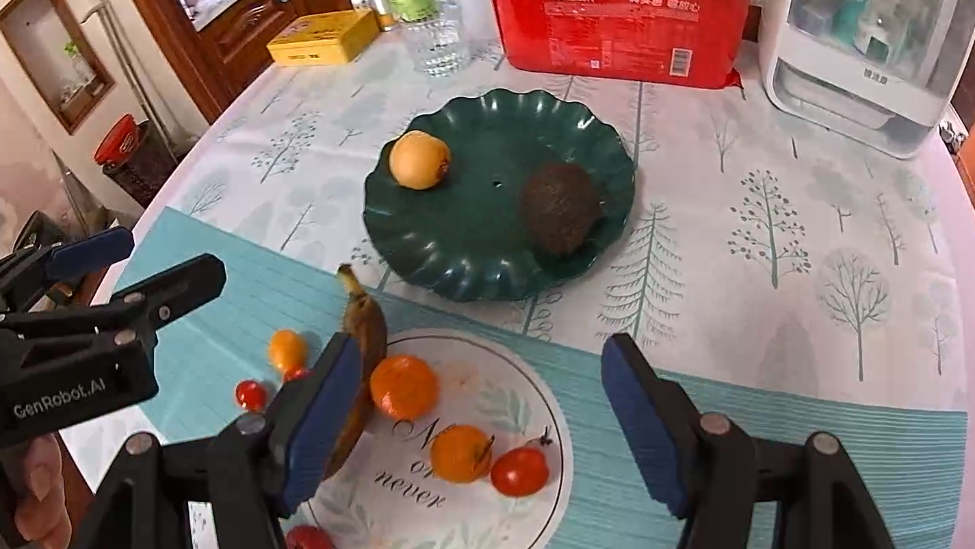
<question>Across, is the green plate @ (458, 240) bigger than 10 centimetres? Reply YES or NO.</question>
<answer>YES</answer>
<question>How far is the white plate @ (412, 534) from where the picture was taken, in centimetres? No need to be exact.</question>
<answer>23 centimetres or so.</answer>
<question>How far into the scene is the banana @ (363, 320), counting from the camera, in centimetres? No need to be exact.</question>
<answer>The banana @ (363, 320) sits about 28 centimetres away.</answer>
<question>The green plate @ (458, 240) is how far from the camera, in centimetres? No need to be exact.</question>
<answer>Looks like 36 centimetres.</answer>
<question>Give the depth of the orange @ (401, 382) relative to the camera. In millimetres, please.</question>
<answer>257 millimetres, roughly.</answer>
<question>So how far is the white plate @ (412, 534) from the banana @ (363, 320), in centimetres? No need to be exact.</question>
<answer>It's about 16 centimetres.</answer>
